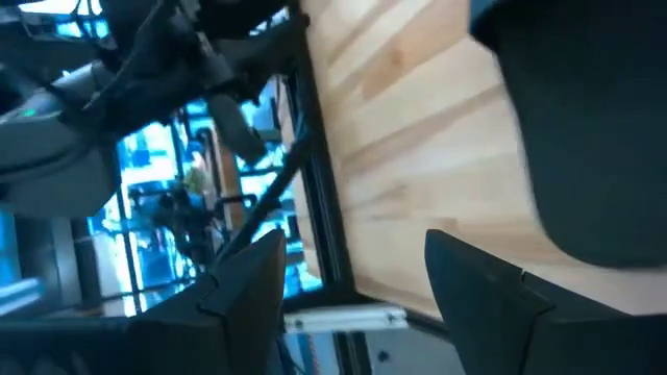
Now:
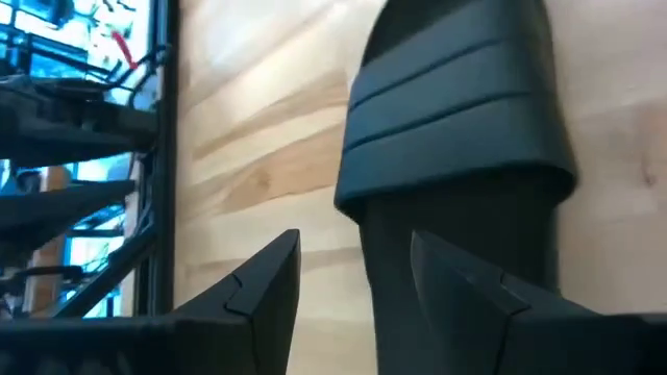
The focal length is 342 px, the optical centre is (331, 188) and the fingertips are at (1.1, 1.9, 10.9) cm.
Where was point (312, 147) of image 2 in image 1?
[436, 11]
